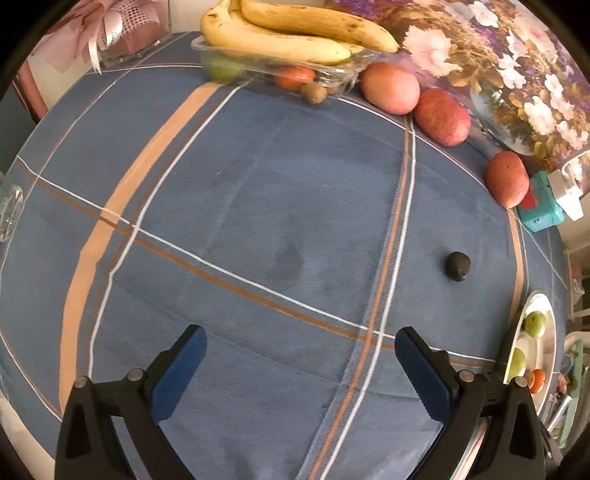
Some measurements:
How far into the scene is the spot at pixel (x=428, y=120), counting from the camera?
I'd estimate 199 millimetres.
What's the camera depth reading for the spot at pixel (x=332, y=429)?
Estimated at 126 millimetres.
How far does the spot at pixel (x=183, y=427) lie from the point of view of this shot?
I'd estimate 109 millimetres.
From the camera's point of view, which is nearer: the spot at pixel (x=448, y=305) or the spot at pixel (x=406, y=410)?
The spot at pixel (x=406, y=410) is closer.
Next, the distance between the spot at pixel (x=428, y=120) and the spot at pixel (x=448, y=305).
Around 210 millimetres, point to point.
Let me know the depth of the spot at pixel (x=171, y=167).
Approximately 153 millimetres.
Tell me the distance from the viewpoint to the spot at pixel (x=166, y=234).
I'd estimate 140 millimetres.
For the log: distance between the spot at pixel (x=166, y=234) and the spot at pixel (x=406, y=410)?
It's about 228 millimetres.
